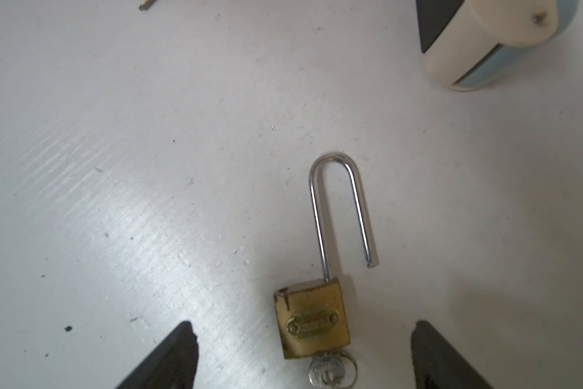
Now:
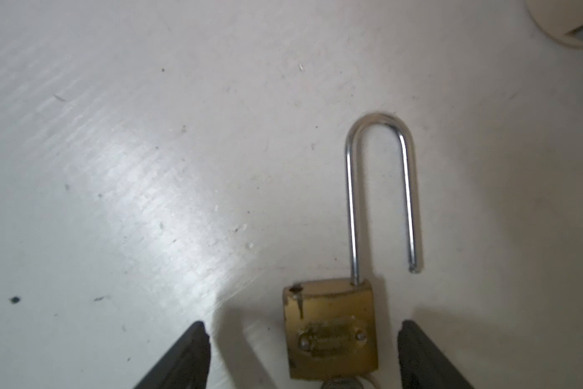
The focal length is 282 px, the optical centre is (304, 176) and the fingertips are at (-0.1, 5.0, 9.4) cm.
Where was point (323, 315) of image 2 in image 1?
[304, 305]
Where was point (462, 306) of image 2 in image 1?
[411, 288]
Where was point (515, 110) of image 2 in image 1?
[428, 139]
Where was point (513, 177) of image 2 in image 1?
[435, 187]
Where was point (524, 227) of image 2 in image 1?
[449, 223]
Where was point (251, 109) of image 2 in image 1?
[240, 161]
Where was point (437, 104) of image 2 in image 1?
[373, 141]
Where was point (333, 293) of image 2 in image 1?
[310, 288]
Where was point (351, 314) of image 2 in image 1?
[324, 302]
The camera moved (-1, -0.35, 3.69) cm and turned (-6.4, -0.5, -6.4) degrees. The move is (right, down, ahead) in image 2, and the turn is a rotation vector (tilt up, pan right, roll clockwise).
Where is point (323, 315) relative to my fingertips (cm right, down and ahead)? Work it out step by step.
Same point in image 1: (304, 305)
Lens distortion: small
Without the rotation = (304, 305) rotated by (6.4, 0.5, 6.4) degrees = (294, 268)
Parallax in y = 268 - 315 = -47 px
Pixels from centre = 268 - 176 = 92 px
Depth = (focal length * move down - pixels from centre * move ahead) / parallax = (282 * (-0.35) - 92 * 3.69) / (-47) = (-98.7 - 339.48) / (-47) = -438.18 / (-47) = 9.3 cm
Right of the camera ≈ 0.6 cm
Down from the camera ≈ 4.3 cm
From the fingertips = (right, down, depth) - fingertips = (0.6, 4.3, 9.3) - (-0.1, 5.0, 9.4) = (0.7, -0.7, -0.1) cm
Between the fingers? yes
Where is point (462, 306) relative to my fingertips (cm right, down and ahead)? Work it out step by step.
Same point in image 1: (411, 288)
Lens distortion: small
Without the rotation = (411, 288) rotated by (6.4, 0.5, 6.4) degrees = (399, 264)
Parallax in x = 399 - 462 = -63 px
Pixels from centre = 399 - 304 = 95 px
Depth = (focal length * move right - pixels from centre * move ahead) / parallax = (282 * (-1) - 95 * 3.69) / (-63) = (-282 - 350.55) / (-63) = -632.55 / (-63) = 10.0 cm
Right of the camera ≈ 5.6 cm
Down from the camera ≈ 4.3 cm
From the fingertips = (right, down, depth) - fingertips = (5.6, 4.3, 10.0) - (-0.1, 5.0, 9.4) = (5.7, -0.7, 0.6) cm
Between the fingers? no
